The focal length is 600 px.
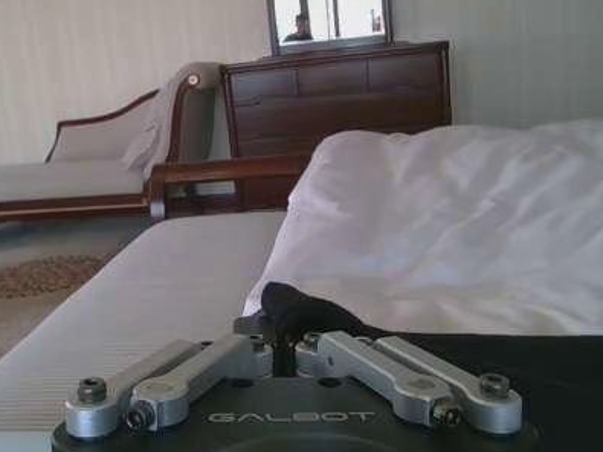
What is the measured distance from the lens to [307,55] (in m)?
3.083

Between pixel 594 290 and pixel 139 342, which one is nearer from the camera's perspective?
pixel 594 290

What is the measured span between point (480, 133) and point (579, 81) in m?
2.406

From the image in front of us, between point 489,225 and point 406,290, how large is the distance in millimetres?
202

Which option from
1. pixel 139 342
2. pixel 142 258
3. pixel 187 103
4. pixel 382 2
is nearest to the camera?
pixel 139 342

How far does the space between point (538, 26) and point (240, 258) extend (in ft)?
9.285

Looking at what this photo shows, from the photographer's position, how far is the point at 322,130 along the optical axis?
3.159 metres

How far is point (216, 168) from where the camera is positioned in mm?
1717

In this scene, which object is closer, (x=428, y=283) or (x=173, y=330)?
(x=428, y=283)

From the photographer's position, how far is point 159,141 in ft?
9.938

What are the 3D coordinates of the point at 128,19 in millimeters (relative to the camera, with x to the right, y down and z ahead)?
(-1056, -1268, 3535)

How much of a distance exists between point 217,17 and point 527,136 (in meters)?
2.616

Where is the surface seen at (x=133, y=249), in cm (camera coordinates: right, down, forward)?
(-40.1, 5.7, 141.1)

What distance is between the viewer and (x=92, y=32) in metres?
3.568

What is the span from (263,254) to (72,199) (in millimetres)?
2106

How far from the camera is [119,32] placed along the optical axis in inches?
140.15

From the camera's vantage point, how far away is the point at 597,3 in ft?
11.027

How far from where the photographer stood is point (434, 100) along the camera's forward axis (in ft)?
10.113

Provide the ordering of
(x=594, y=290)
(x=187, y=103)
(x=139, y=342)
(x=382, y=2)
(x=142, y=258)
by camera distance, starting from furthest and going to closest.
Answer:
(x=382, y=2) → (x=187, y=103) → (x=142, y=258) → (x=139, y=342) → (x=594, y=290)

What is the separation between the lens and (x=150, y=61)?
3.595 metres

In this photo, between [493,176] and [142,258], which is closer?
[493,176]

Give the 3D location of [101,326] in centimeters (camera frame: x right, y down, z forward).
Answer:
(-32.8, 16.4, 96.9)

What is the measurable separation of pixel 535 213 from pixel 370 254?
9.98 inches
